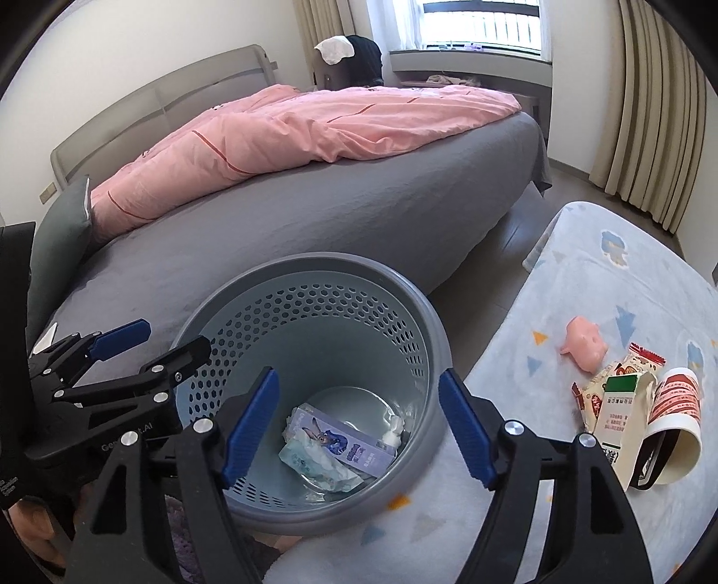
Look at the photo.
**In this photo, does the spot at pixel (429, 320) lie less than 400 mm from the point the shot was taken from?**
yes

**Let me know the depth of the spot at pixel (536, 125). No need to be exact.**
Approximately 688 mm.

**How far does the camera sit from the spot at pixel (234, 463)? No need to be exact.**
The camera is 64 mm from the spot at pixel (234, 463).

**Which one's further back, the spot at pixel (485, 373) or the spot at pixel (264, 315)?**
The farther one is the spot at pixel (264, 315).

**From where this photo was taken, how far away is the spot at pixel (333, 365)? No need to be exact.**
I'd estimate 414 mm.

